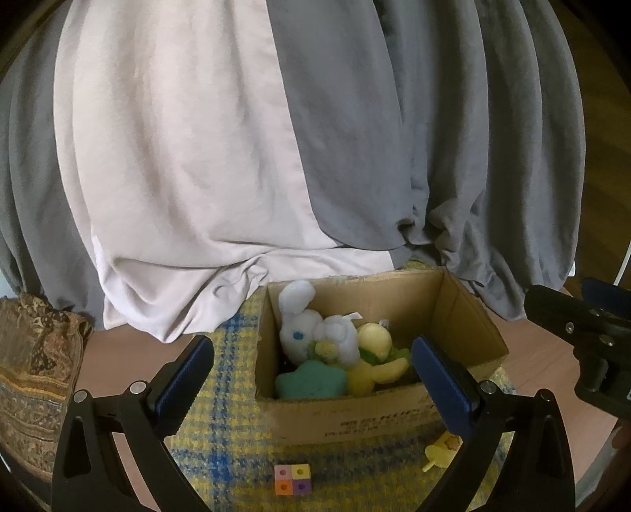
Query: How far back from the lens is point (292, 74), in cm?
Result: ~29.8 cm
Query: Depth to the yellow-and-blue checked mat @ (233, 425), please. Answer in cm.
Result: ~26.7 cm
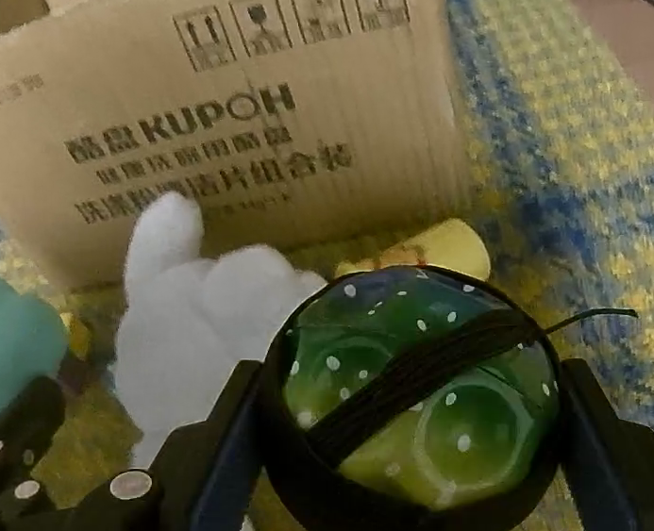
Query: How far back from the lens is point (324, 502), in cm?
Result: ~9.4 cm
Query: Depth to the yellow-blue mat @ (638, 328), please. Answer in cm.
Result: ~21.1 cm
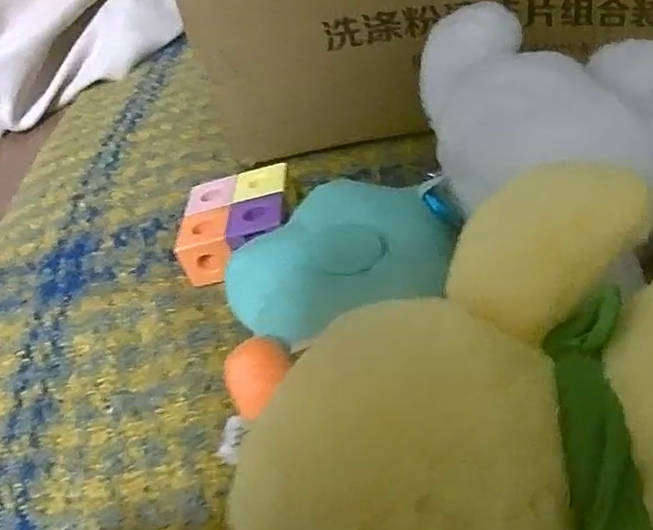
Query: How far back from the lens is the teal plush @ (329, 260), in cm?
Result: ~16.2 cm
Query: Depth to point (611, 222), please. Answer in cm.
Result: ~9.0 cm
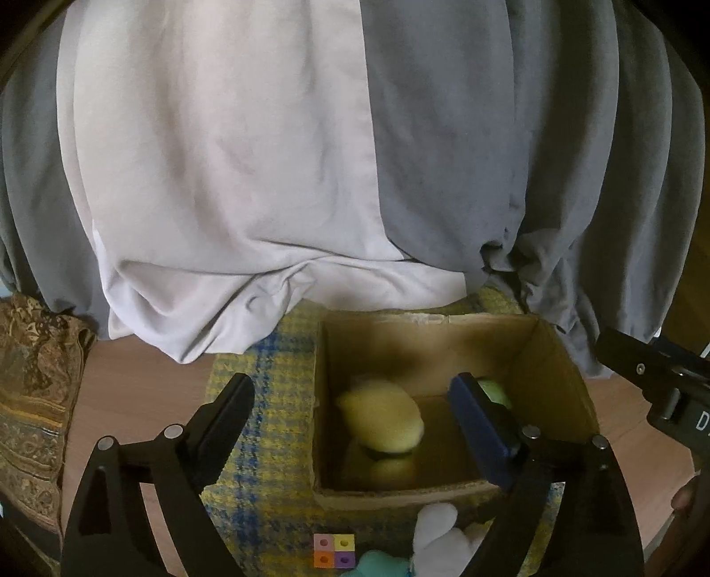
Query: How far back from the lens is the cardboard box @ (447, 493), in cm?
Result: ~13.5 cm
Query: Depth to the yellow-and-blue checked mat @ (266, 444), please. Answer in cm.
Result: ~28.3 cm
